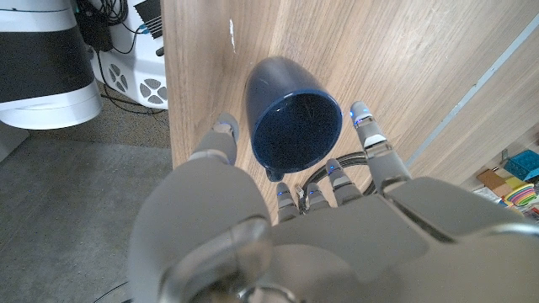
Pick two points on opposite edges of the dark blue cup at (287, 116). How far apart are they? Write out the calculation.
True span ~ 11.2 cm
Edge pixels: (256, 65), (316, 162)
Span in the image = sqrt((316 - 256)**2 + (162 - 65)**2) = 114 px
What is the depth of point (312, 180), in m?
0.367
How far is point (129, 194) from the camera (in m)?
1.041
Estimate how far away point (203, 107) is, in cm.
23.7
